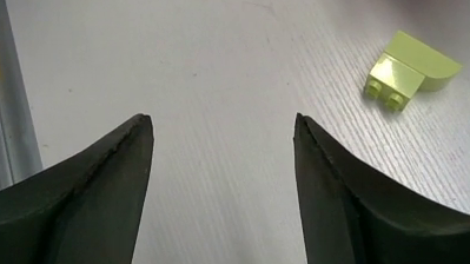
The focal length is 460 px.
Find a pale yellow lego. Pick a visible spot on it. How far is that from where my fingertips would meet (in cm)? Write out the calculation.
Where the fingertips would meet: pixel (222, 126), depth ≈ 14.9 cm
Pale yellow lego: pixel (410, 67), depth ≈ 30.1 cm
Forward = object depth - fingertip depth = 30.1 - 14.9 = 15.2 cm
Right of the fingertips ≈ 11.6 cm
Down from the fingertips ≈ -2.1 cm
Straight-line distance = sqrt(forward^2 + right^2 + down^2) = sqrt(15.2^2 + 11.6^2 + (-2.1)^2) = 19.2 cm
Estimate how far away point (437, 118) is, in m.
0.32
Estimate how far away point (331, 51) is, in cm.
34.6
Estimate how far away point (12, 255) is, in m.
0.06
